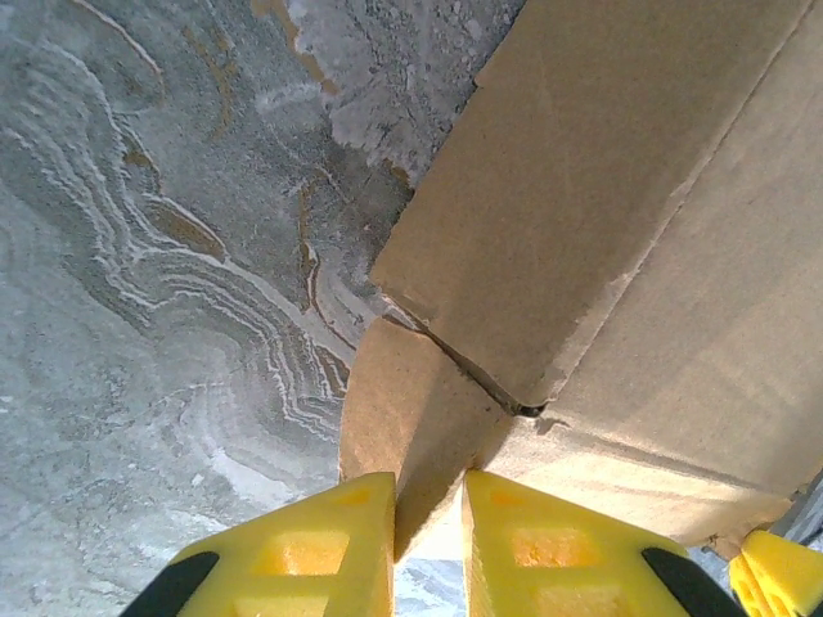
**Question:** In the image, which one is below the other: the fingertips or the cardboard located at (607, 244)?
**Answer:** the fingertips

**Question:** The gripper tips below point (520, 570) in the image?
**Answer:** no

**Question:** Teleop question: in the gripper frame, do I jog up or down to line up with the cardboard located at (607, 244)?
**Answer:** up

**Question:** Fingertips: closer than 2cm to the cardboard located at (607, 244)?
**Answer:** no

